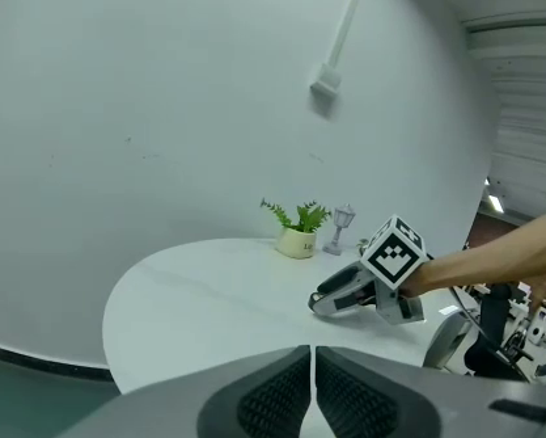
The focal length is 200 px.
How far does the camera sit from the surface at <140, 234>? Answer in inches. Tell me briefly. The depth is 23.0 in.
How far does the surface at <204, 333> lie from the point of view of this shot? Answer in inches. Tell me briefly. Around 8.9 in.
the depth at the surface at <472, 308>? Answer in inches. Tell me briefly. About 17.1 in from the camera.
